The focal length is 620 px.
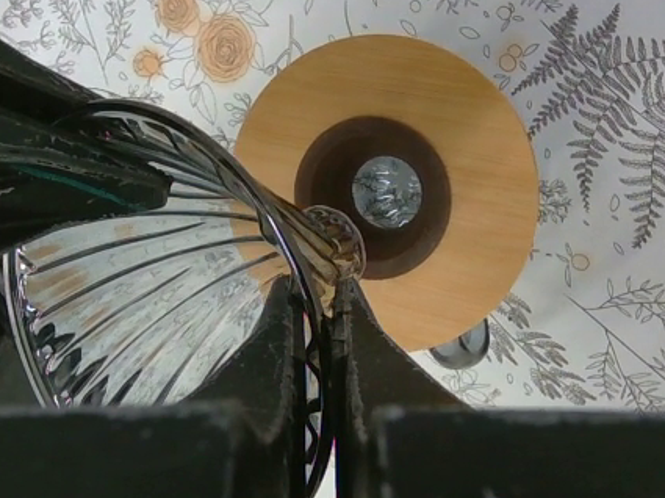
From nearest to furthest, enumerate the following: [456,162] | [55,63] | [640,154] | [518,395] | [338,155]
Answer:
[456,162] → [338,155] → [640,154] → [518,395] → [55,63]

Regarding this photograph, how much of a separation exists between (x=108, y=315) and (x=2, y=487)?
0.154 metres

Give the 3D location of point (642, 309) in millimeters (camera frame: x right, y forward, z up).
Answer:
(153, 302, -29)

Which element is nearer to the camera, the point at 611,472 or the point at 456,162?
the point at 611,472

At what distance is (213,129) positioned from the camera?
14.51 inches

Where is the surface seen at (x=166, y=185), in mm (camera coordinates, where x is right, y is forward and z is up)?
(-43, 159, 17)

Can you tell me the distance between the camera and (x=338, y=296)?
0.429 feet

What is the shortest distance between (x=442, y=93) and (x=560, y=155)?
117 millimetres

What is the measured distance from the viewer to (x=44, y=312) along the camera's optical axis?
0.175 meters

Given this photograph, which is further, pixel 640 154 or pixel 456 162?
pixel 640 154

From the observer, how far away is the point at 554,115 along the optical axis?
0.981 feet

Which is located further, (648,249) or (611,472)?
(648,249)

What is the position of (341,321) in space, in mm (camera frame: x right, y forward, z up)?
(2, 113, -13)

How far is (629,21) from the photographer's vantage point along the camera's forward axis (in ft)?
0.916

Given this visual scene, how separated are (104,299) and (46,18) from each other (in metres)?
0.303

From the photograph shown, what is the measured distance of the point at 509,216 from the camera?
8.36 inches

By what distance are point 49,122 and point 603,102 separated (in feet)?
0.819

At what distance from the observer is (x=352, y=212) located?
25.3 cm

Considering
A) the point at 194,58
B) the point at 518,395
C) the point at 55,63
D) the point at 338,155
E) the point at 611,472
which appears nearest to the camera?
the point at 611,472

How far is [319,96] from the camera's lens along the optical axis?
228mm

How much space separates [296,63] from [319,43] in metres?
0.114

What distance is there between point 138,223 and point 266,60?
0.200m

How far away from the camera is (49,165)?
130 mm
